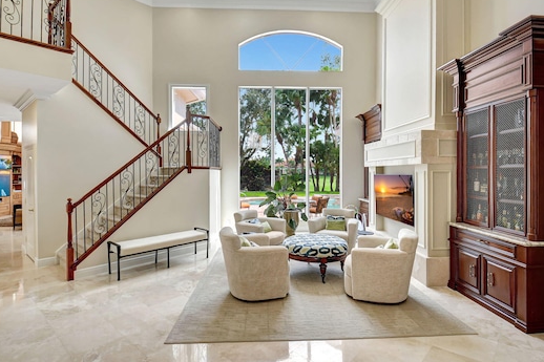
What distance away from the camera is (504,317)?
356 centimetres

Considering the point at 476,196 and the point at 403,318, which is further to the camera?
the point at 476,196

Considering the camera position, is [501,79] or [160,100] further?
[160,100]

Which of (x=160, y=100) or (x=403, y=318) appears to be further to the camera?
(x=160, y=100)

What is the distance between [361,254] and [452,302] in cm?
136

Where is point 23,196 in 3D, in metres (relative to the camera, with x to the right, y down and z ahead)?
(-5.11, 0.32, 6.69)

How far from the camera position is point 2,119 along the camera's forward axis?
827 cm

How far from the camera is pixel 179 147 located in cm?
702

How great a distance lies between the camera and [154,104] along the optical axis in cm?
848

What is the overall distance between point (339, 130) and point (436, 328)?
6068 mm

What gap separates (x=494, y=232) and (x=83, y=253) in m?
6.20

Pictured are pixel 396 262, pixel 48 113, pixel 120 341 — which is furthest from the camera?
pixel 48 113

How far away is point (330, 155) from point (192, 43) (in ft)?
15.6

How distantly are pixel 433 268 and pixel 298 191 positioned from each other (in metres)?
4.52

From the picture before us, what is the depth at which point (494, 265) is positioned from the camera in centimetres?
376

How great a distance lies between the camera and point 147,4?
8.19 metres

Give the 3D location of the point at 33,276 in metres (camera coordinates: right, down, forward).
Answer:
(-3.88, 1.55, 5.32)

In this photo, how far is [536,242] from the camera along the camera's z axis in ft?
10.7

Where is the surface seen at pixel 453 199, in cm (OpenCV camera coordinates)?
(268, 28, 463)

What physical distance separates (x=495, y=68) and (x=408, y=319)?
3.19 m

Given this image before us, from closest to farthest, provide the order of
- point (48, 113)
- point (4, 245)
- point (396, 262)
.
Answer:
point (396, 262), point (48, 113), point (4, 245)

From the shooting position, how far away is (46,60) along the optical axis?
15.8 feet

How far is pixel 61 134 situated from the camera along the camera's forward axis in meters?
6.14
